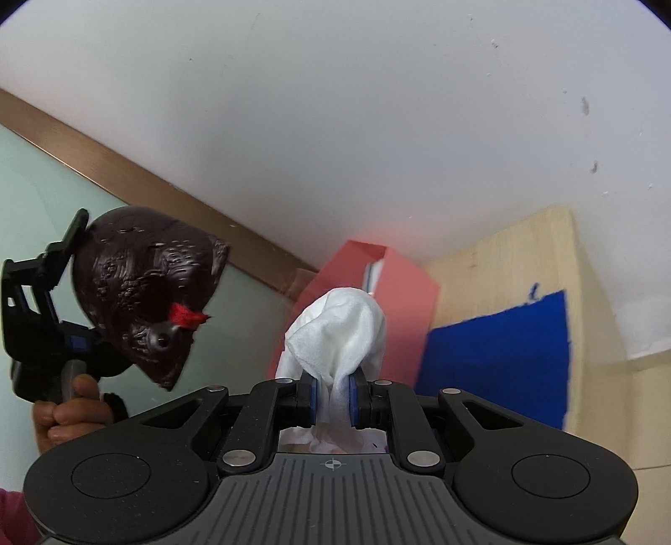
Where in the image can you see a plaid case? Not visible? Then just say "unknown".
unknown

